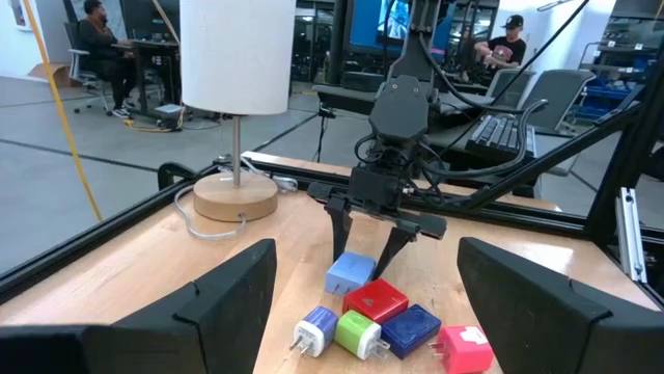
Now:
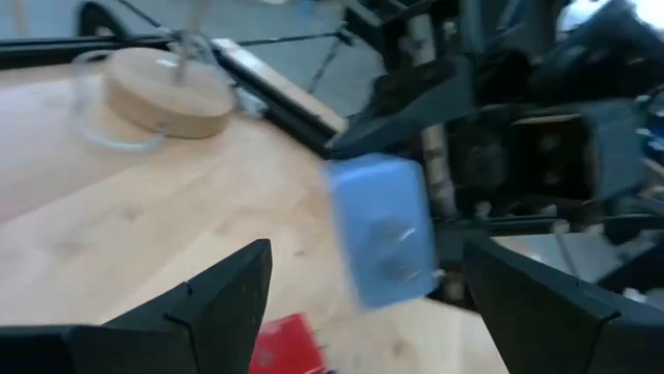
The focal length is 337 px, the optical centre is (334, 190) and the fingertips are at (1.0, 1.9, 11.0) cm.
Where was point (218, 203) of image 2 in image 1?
[297, 246]
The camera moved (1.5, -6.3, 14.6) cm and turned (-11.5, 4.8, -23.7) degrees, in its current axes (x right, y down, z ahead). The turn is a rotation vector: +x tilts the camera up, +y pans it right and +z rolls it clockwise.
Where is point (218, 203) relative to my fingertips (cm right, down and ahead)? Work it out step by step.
Same point in image 1: (297, 246)
Lens distortion: small
With the camera's turn undone = (297, 246) rotated by (11.5, -4.8, 23.7) degrees = (263, 155)
Shift in y = 155 − 203 = -48 px
Pixels from centre = 155 − 190 = -35 px
Depth = (focal length × move down − pixels from centre × move ahead) ÷ shift = (337 × (-6.3) − (-35) × 14.6) ÷ (-48) = (-2123.1 − (-511)) ÷ (-48) = -1612.1 ÷ (-48) = 33.6 cm
Right of the camera = (x − centre x) × depth ÷ focal length = (218 − 334) × 33.6 ÷ 337 = -11.6 cm
Down from the camera = (y − centre y) × depth ÷ focal length = (203 − 190) × 33.6 ÷ 337 = 1.3 cm
From the fingertips = (right, down, depth) − fingertips = (-11.6, 1.3, 33.6) − (1.0, 1.9, 11.0) = (-12.6, -0.6, 22.6) cm
Would the fingertips close on that exact spot? no
